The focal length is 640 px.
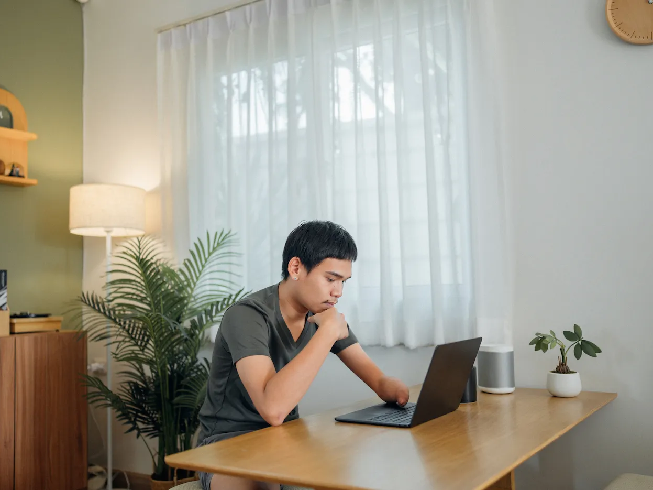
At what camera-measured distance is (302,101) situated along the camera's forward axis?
3.06m

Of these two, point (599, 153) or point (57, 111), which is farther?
point (57, 111)

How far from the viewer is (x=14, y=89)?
3.53 m

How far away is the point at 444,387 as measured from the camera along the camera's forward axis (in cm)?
173

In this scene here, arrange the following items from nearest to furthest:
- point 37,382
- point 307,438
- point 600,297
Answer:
1. point 307,438
2. point 600,297
3. point 37,382

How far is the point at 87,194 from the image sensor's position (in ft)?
10.8

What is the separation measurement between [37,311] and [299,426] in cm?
248

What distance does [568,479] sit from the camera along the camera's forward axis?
2.35 meters

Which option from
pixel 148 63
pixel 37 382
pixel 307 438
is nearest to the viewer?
pixel 307 438

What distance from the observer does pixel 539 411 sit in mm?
1874

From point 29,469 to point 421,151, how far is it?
2311 millimetres

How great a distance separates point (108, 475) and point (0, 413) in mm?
782

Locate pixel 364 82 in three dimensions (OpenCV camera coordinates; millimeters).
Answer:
(169, -729, 2870)

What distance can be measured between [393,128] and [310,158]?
0.42m

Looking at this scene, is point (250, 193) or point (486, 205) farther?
point (250, 193)

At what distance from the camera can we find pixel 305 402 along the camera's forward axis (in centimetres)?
300

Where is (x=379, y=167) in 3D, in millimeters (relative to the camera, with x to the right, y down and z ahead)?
(229, -330, 2742)

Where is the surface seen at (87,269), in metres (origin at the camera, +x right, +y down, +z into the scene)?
(-1.44, 0.15, 3.83)

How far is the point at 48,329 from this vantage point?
3199 mm

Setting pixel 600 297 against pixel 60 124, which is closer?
pixel 600 297

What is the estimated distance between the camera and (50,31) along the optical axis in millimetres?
3771

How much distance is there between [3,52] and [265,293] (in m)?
2.53

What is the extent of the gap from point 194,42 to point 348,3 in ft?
3.04
